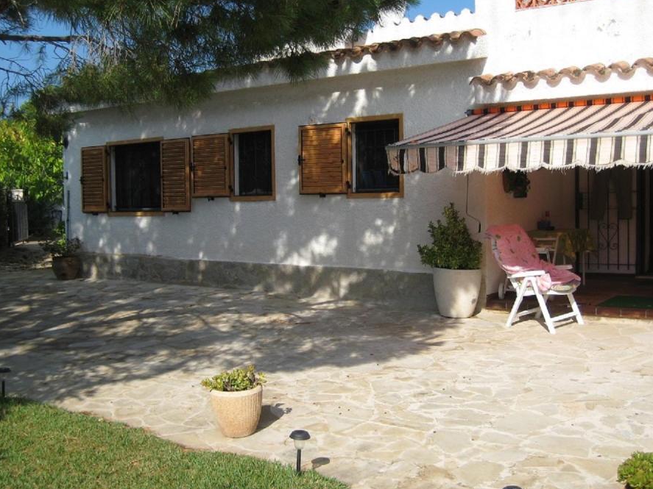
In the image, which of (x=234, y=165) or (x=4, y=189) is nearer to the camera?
(x=234, y=165)

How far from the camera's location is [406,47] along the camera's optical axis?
11.5 metres

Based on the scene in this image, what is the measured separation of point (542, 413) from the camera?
21.5 ft

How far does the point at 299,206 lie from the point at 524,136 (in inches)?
216

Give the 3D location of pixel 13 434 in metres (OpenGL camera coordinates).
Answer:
(-2.76, -1.67, -6.10)

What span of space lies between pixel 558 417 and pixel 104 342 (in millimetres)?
6455

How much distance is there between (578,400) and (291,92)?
8.53m

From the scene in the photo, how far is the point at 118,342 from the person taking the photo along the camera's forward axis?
1004 cm

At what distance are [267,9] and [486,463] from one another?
446 cm

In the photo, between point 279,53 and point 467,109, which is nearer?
point 279,53

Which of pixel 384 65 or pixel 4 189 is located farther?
pixel 4 189

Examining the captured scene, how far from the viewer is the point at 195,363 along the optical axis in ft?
28.7

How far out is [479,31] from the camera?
1097cm

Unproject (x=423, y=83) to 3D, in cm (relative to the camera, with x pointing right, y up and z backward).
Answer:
(164, 272, -1177)

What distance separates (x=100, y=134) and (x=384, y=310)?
9233 mm

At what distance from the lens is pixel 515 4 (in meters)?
11.2

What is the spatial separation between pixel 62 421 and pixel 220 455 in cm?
178

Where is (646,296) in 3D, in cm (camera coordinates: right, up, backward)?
(539, -88, -1184)

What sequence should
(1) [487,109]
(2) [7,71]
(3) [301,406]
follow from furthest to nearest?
(1) [487,109] → (2) [7,71] → (3) [301,406]

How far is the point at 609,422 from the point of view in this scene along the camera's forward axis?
6.26 meters

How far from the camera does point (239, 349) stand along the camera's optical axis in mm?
9468

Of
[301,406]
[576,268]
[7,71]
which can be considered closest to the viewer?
[301,406]

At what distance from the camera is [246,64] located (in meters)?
7.80
